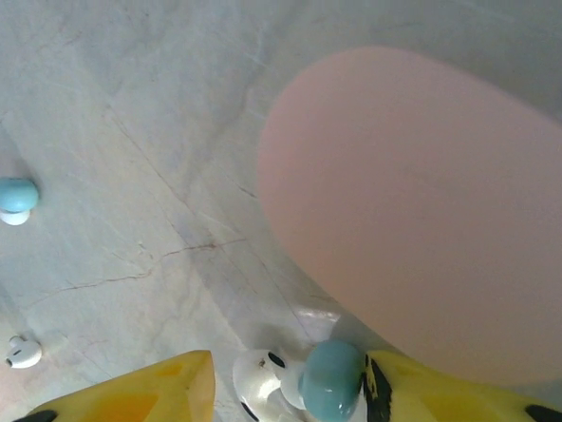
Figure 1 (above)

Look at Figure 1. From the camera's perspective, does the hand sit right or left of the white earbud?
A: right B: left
A
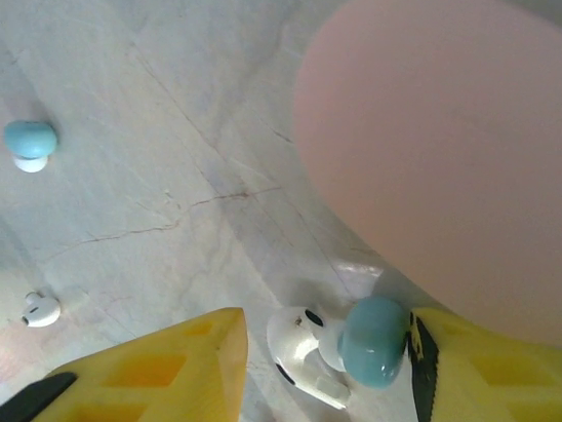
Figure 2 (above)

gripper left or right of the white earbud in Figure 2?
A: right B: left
A
